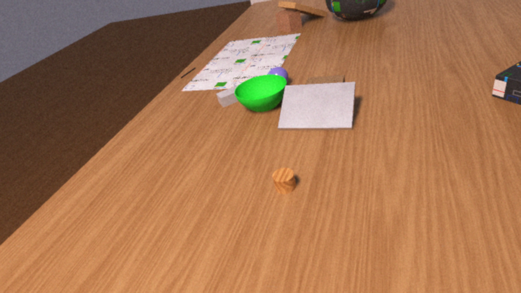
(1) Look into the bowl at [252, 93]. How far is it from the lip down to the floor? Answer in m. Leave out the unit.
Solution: 0.033
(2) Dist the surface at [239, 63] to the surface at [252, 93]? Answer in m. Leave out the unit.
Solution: 0.209
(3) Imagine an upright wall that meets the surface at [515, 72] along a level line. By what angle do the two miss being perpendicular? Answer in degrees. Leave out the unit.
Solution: 0
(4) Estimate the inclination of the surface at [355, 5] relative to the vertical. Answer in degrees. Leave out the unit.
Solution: 7
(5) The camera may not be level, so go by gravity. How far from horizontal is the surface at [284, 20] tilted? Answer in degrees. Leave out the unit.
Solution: 90
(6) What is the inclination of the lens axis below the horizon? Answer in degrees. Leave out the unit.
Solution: 34
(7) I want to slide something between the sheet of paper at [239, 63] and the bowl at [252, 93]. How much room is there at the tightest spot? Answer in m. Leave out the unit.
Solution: 0.039
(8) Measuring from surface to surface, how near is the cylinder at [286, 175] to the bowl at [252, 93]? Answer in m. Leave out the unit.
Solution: 0.171
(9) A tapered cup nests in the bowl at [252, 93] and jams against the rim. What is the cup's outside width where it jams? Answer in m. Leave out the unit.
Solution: 0.092
